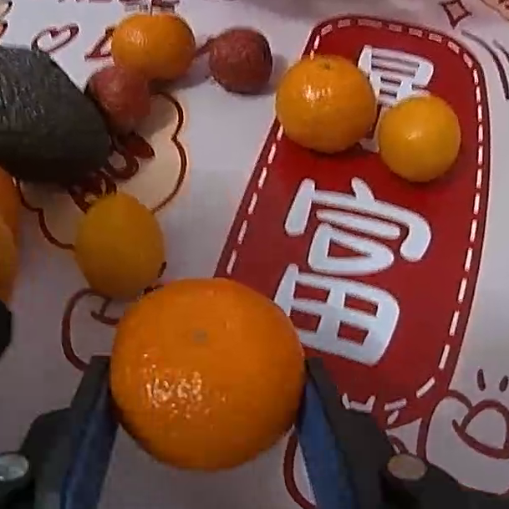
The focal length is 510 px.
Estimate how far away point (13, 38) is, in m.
0.293
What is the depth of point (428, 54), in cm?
23.1
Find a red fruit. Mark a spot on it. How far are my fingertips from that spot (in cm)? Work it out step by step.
Where the fingertips would meet: pixel (209, 376), depth: about 12.9 cm
Red fruit: pixel (238, 54), depth: about 21.3 cm
Forward = object depth - fingertip depth = 21.3 - 12.9 = 8.4 cm
Right of the fingertips: about 1.3 cm
Down from the fingertips: about -11.6 cm
Straight-line distance = sqrt(forward^2 + right^2 + down^2) = sqrt(8.4^2 + 1.3^2 + (-11.6)^2) = 14.4 cm
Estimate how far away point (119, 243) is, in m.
0.168
